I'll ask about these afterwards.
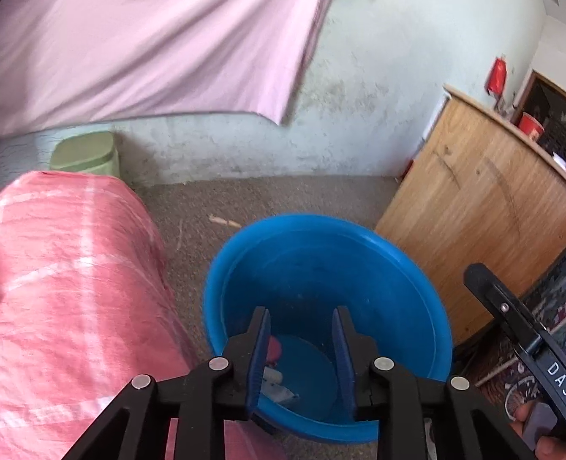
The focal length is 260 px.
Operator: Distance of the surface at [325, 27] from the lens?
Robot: Around 817 mm.
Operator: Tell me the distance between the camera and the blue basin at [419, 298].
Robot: Maybe 277 mm.
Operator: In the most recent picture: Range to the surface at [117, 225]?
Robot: Roughly 186 mm.
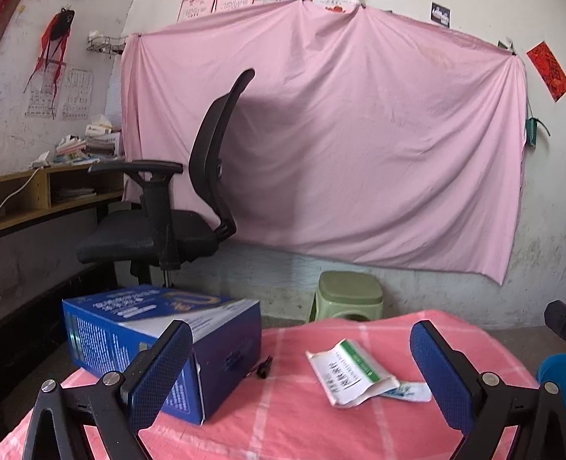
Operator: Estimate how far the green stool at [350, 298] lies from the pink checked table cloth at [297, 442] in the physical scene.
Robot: Best guess: 728 mm.
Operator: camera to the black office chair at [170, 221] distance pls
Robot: It's 588 mm away.
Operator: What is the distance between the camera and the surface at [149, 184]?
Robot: Somewhere near 536 mm.
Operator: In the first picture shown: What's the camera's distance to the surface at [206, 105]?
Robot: Close to 853 mm.
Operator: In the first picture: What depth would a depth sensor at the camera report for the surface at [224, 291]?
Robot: Depth: 226 mm.
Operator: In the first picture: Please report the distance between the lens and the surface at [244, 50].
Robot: I'd estimate 754 mm.
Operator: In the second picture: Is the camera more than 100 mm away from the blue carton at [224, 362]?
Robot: Yes.
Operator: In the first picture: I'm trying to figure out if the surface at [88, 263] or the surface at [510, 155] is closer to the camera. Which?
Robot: The surface at [88, 263].
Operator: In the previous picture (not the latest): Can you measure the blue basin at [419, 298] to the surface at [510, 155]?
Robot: Straight line: 359 mm.
